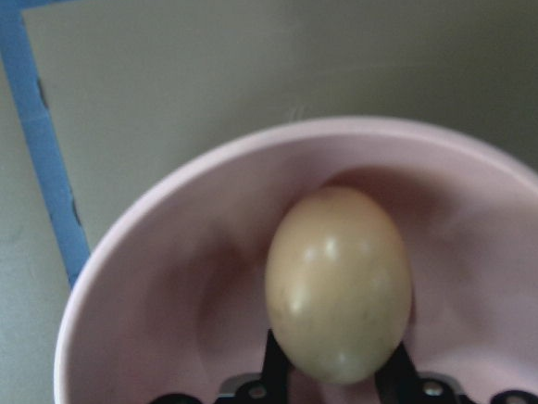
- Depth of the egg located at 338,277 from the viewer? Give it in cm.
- 10.9 centimetres
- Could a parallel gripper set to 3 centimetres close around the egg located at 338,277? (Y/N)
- N
